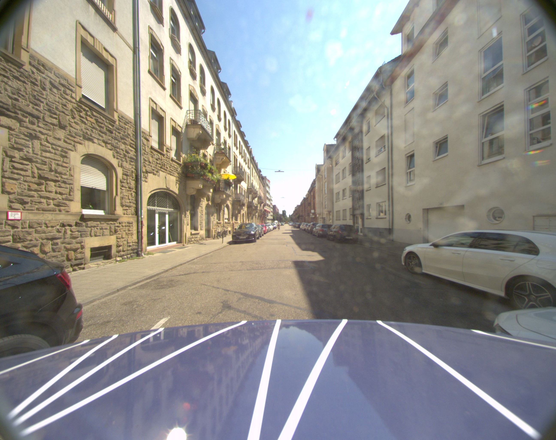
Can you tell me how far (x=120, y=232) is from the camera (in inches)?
302

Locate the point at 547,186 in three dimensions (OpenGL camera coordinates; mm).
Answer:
(8661, 1152, -6309)

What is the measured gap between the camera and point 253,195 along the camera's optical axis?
141 ft

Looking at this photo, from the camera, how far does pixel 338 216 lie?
2989cm

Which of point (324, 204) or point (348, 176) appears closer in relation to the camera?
point (348, 176)

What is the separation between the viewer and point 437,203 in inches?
424

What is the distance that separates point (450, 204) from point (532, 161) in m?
3.44

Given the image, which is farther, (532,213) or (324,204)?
(324,204)

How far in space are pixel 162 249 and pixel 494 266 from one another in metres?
12.8

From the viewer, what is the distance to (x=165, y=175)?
1068cm

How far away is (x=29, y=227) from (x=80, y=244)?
1.33 m

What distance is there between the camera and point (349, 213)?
80.8 ft

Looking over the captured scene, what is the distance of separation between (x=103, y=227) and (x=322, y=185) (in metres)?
39.8

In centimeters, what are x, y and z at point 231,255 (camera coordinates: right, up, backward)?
(-248, -175, -1010)

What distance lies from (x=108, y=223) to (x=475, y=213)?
15.0m

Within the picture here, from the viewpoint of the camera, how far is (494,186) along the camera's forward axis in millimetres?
7852

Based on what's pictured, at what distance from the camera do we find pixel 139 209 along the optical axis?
8.69 meters

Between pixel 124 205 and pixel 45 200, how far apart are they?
2.70 meters

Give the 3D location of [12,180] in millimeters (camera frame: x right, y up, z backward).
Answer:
(-6332, 995, -4647)

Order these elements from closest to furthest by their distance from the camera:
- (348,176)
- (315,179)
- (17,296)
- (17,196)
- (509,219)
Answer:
(17,296)
(17,196)
(509,219)
(348,176)
(315,179)

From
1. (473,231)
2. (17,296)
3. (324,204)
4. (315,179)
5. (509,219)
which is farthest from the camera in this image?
(315,179)

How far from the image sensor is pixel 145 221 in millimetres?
9271

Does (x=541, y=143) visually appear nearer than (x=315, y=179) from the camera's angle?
Yes
